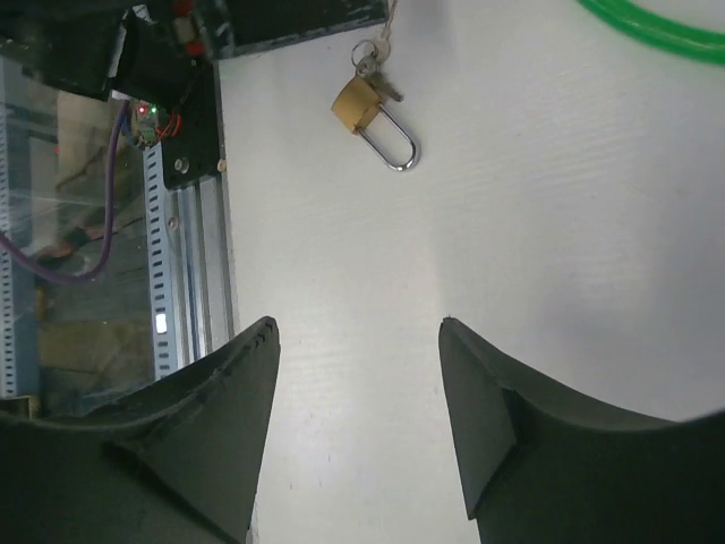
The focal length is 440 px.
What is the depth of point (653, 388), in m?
0.210
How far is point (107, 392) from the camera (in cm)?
50.7
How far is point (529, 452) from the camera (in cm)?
6.9
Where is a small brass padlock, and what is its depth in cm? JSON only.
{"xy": [358, 104], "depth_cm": 28.9}
